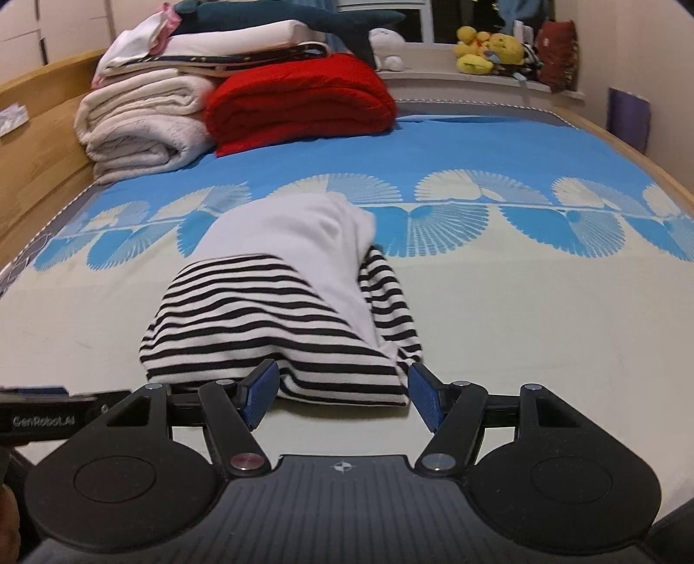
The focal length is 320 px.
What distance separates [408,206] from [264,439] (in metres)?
0.43

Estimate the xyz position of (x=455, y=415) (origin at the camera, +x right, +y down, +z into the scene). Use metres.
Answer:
(0.028, 0.032, 0.075)

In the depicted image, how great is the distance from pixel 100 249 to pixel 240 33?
76.6cm

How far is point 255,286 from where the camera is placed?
0.29 m

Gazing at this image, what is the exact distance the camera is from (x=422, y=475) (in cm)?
5.4

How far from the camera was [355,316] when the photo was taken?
0.957 ft

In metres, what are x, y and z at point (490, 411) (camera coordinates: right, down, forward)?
(0.041, 0.034, 0.081)

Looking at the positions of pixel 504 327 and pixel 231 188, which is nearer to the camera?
pixel 504 327

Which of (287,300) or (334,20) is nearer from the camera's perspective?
(287,300)

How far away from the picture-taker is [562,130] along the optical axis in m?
0.89

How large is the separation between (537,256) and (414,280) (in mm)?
194

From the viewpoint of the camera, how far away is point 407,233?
0.48 meters

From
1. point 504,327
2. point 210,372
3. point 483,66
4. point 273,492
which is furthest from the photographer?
point 483,66

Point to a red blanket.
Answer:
(299, 104)

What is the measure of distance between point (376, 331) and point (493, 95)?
4.539 ft

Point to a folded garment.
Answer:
[278,321]

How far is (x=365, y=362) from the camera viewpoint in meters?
0.25

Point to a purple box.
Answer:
(629, 117)

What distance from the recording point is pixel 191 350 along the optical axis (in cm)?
24.9

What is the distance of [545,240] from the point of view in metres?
0.43
